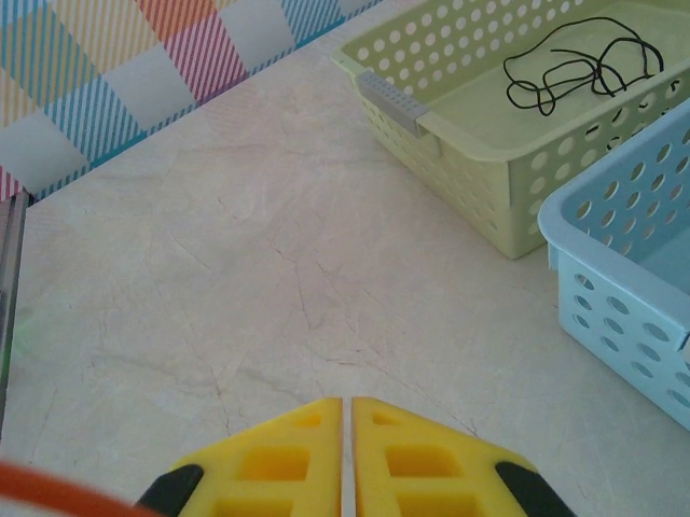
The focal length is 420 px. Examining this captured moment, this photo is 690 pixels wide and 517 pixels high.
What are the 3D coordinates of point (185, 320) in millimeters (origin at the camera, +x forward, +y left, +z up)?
(303, 110, -43)

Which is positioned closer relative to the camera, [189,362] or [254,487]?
[254,487]

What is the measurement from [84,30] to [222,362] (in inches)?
18.97

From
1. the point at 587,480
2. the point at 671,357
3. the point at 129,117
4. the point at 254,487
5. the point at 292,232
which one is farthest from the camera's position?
the point at 129,117

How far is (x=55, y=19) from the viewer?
1.612 ft

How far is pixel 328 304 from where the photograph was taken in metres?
0.271

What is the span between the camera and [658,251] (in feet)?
0.713

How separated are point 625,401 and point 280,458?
0.176 m

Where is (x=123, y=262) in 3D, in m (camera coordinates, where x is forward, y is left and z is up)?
(0.379, 0.194, -0.002)

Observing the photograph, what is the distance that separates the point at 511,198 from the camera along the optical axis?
204 millimetres

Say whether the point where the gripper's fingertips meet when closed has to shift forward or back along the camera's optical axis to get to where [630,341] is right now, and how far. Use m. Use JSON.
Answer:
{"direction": "forward", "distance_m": 0.069}

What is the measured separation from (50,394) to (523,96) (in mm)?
425

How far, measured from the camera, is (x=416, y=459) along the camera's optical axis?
73 millimetres

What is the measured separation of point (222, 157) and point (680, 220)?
0.388 m

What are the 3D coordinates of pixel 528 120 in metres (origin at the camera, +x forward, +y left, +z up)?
(0.321, -0.144, 0.107)

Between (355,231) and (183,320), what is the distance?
13.9 centimetres

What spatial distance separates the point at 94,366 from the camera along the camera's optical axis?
303 millimetres

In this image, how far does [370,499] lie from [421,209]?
10.21 inches

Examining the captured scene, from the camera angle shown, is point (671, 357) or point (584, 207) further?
point (584, 207)

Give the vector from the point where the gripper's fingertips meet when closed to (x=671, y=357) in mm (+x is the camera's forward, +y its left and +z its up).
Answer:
(51, -112, 2)

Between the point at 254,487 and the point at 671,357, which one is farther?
the point at 671,357

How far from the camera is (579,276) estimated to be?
16.7 cm

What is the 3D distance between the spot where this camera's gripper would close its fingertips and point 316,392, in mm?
147

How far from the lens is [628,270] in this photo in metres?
0.132

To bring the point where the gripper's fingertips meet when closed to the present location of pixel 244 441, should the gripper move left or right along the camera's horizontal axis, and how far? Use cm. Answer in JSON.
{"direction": "left", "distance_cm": 1.8}

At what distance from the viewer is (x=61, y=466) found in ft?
0.837

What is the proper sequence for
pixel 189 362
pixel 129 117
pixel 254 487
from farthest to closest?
1. pixel 129 117
2. pixel 189 362
3. pixel 254 487
